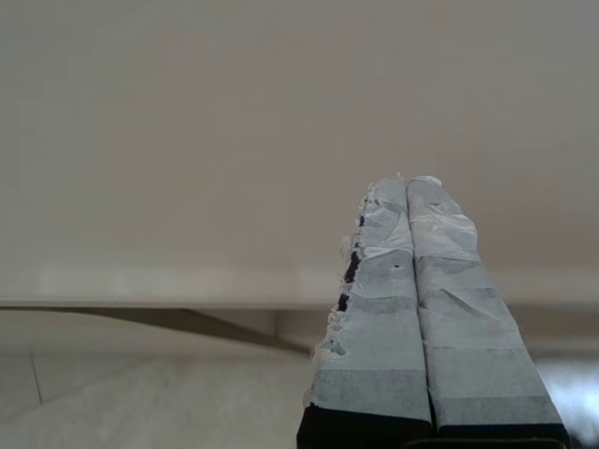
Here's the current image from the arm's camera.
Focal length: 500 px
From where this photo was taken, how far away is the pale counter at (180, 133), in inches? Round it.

9 inches

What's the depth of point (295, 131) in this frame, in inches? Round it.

9 inches

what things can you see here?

taped gripper fingers, a pale flat surface, and a floor

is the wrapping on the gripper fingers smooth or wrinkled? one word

wrinkled

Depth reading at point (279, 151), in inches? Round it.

9 inches

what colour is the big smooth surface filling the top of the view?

it's a pale beige-grey.

